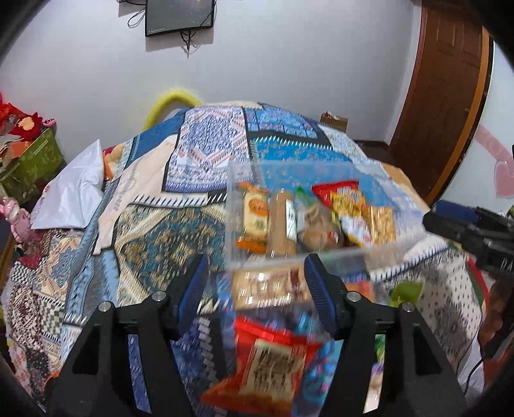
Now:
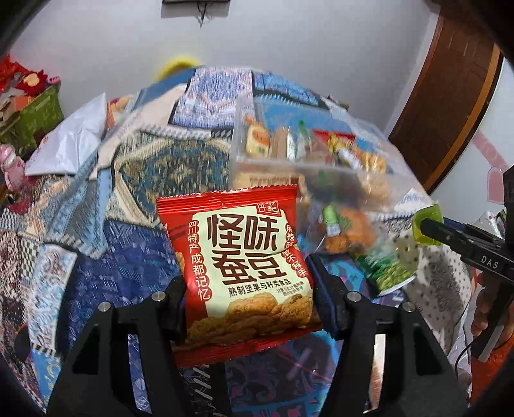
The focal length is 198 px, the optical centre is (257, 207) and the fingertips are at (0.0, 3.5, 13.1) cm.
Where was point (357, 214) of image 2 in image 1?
[362, 283]
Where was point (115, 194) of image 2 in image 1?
[122, 282]
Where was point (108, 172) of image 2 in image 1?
[111, 253]
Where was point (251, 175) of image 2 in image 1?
[249, 274]
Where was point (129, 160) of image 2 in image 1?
[129, 240]
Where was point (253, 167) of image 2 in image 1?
[250, 269]
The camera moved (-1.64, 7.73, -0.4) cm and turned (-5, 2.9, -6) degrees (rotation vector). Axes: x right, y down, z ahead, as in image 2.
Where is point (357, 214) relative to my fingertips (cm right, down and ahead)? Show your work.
In image 1: (362, 283)
Lens distortion: too large to triangulate
Depth ≈ 19.7 cm
Right of the camera ≈ 10.9 cm
Down from the camera ≈ 0.8 cm
From the fingertips = (right, down, depth) − fingertips = (10.9, 0.8, 19.7) − (0.0, 3.5, 13.1) = (10.9, -2.7, 6.6) cm
Would the fingertips close on that exact spot? no
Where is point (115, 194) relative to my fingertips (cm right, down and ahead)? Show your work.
In image 1: (122, 282)
Lens distortion: too large to triangulate
Depth ≈ 20.6 cm
Right of the camera ≈ -18.2 cm
Down from the camera ≈ -1.6 cm
From the fingertips = (right, down, depth) − fingertips = (-18.2, -1.6, 20.6) − (0.0, 3.5, 13.1) = (-18.2, -5.1, 7.5) cm
Would the fingertips close on that exact spot? no
